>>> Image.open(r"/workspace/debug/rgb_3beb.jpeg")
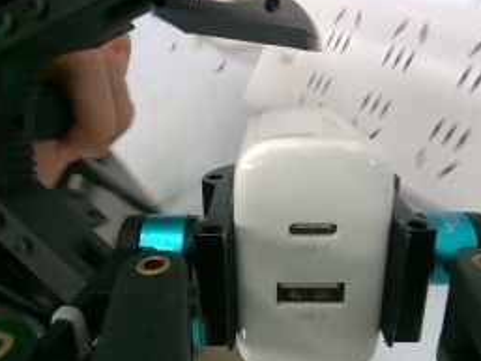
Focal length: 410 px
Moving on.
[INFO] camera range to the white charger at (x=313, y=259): 8.5 cm.
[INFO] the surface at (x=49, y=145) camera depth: 15.9 cm.
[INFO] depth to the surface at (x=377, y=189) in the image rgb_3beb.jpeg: 8.1 cm.
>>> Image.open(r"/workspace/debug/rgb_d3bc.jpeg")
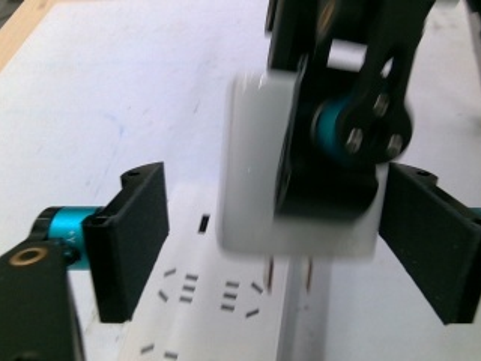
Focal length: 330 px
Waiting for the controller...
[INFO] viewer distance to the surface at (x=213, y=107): 29.7 cm.
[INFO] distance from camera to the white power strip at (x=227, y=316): 17.9 cm.
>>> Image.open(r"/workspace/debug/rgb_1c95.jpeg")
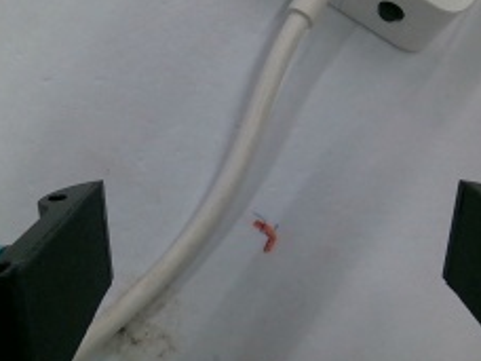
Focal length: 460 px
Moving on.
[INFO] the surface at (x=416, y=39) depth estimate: 15.7 cm.
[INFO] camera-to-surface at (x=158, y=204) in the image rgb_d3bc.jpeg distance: 10.2 cm.
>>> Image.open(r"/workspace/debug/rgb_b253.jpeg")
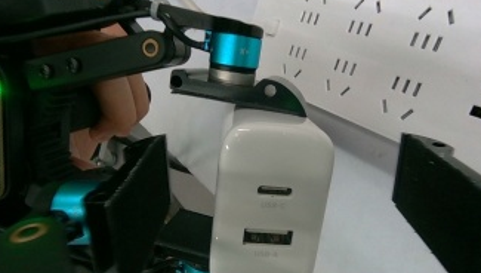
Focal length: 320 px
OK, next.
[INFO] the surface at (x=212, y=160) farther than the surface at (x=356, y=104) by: 14.6 cm.
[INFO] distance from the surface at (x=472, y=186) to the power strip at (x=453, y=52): 11.3 cm.
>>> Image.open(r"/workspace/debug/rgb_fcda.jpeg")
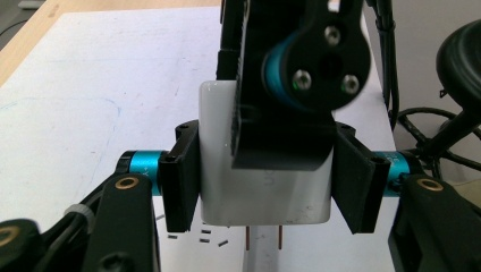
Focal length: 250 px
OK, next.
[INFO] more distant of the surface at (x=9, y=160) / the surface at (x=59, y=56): The surface at (x=59, y=56).
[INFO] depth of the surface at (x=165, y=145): 26.3 cm.
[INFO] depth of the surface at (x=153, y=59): 33.8 cm.
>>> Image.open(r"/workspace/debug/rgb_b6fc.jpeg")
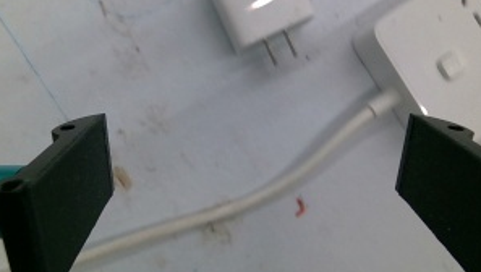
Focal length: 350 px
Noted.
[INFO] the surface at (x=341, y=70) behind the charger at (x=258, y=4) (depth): 3.2 cm.
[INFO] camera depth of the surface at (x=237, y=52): 21.7 cm.
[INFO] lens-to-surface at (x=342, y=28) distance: 22.0 cm.
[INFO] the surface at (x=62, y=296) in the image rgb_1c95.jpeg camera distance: 7.9 cm.
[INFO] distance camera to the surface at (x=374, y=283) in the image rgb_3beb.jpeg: 8.6 cm.
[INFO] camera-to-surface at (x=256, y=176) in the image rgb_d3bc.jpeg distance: 11.9 cm.
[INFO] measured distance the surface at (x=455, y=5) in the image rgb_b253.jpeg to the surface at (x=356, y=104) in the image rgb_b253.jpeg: 7.1 cm.
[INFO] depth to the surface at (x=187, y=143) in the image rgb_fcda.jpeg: 8.5 cm.
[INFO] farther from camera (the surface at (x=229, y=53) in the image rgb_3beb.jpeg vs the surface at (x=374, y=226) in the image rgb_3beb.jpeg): The surface at (x=229, y=53) in the image rgb_3beb.jpeg.
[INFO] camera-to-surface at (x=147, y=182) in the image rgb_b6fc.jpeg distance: 21.6 cm.
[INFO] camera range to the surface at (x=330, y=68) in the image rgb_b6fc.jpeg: 22.1 cm.
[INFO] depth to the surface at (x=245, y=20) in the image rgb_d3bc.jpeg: 35.2 cm.
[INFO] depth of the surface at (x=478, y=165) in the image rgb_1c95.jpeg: 16.4 cm.
